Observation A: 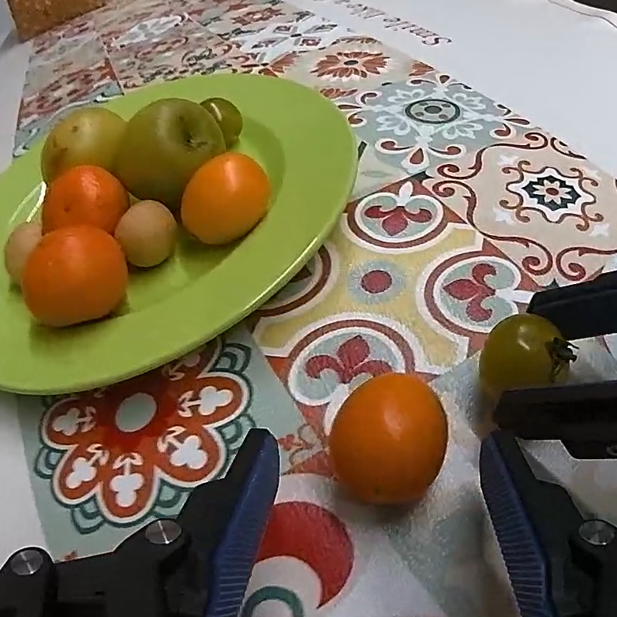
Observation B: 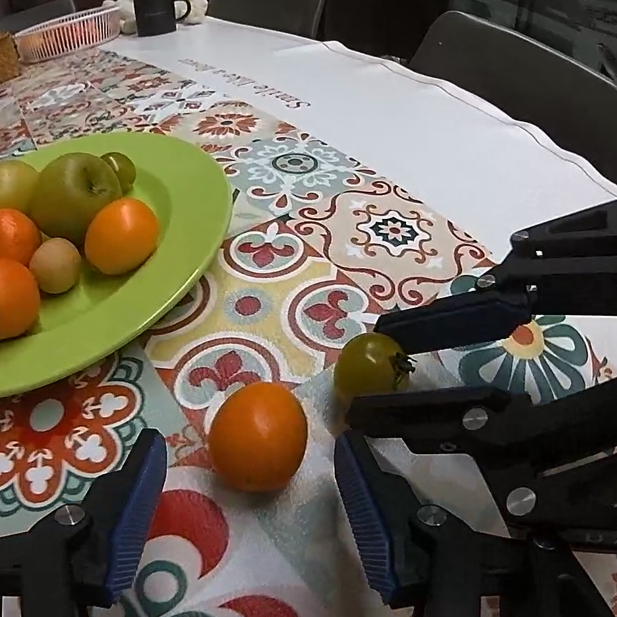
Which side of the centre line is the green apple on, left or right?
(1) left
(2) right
1
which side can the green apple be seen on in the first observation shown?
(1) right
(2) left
2
